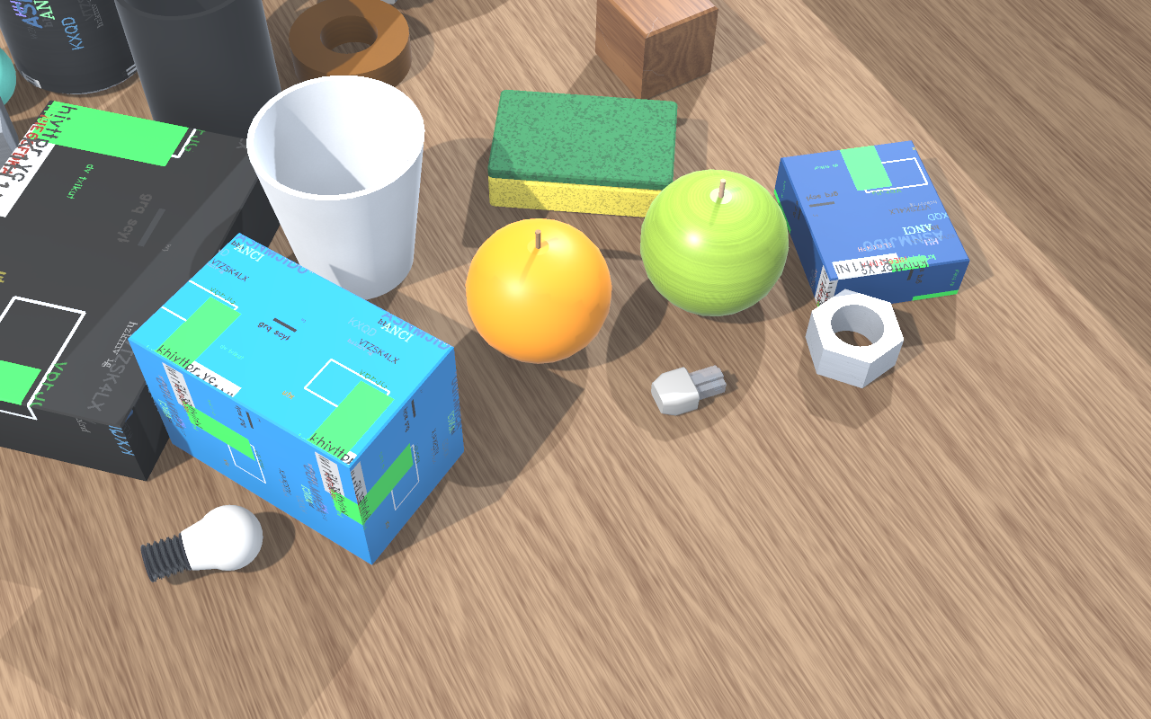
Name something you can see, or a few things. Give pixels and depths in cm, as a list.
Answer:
- cup (338,158): 65.7 cm

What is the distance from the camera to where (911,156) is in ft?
2.238

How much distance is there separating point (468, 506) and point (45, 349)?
0.196 metres

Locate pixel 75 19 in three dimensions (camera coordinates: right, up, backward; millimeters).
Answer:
(-260, 177, -694)

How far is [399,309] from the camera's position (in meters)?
0.653

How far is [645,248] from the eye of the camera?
0.628 m

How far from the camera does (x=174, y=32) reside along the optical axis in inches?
25.47

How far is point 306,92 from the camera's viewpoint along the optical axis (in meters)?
0.625

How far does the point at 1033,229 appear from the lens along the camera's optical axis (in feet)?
2.265

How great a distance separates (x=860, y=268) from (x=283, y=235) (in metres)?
0.288

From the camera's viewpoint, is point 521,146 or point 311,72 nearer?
point 521,146

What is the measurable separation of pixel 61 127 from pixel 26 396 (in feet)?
0.536

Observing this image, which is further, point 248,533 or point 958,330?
point 958,330

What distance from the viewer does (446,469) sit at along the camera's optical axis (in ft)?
1.954

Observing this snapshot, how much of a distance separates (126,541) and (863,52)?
48.2 cm

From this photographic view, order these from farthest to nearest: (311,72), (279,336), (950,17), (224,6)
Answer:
1. (950,17)
2. (311,72)
3. (224,6)
4. (279,336)

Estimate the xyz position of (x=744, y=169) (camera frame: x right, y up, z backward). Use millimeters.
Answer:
(90, 102, -713)

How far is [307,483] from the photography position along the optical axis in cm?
54.4
